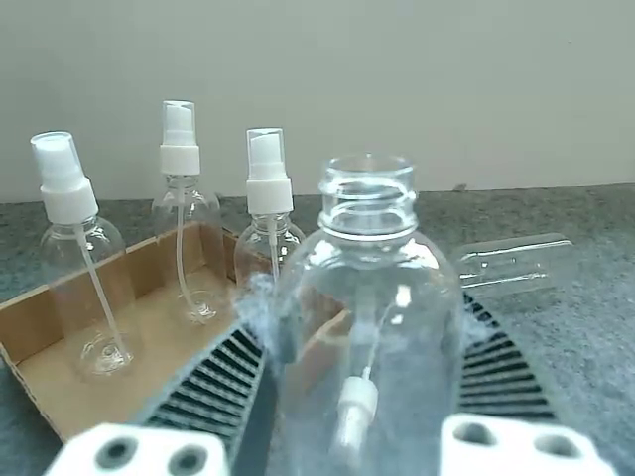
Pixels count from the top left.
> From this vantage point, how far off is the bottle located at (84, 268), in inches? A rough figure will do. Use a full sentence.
The bottle located at (84, 268) sits 9 inches from the camera.
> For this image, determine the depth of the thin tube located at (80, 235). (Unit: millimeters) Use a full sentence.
The thin tube located at (80, 235) sits 230 millimeters from the camera.
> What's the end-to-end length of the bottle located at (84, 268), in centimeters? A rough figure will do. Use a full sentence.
Based on the photo, the length of the bottle located at (84, 268) is estimated at 14 centimeters.
